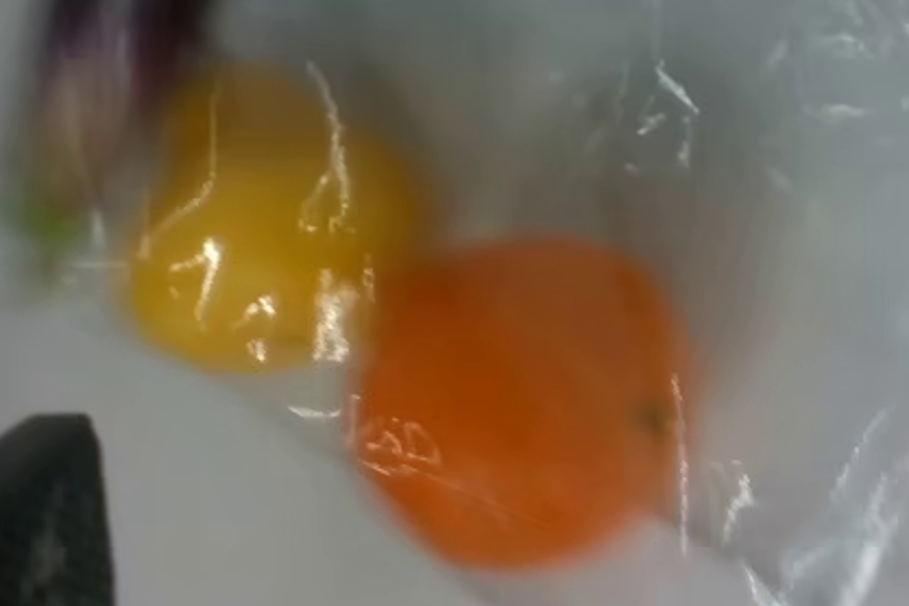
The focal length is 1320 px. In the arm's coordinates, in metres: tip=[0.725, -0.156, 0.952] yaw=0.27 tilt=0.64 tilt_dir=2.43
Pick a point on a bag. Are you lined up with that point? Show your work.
Bag: at (890, 120)
Where the gripper would land if lowered straight down: (870, 391)
Offset right in the picture ≈ 0.006 m
Offset up in the picture ≈ 0.064 m
Picture right, in the arm's axes = (cos(yaw), sin(yaw)) = (cos(0.27), sin(0.27)) = (0.964, 0.267)
Picture up, in the arm's axes = (-sin(yaw), cos(yaw)) = (-0.267, 0.964)
Move = offset right × picture right + offset up × picture up = 0.006 × (0.964, 0.267) + 0.064 × (-0.267, 0.964) = (-0.011, 0.063) m
New position = tip + move = (0.725, -0.156) + (-0.011, 0.063) = (0.714, -0.093) m
Distance to move = √((-0.011)² + 0.063²) = 0.064 m
Lined up (within 0.02 m)? 0.064 ≥ 0.02, so no
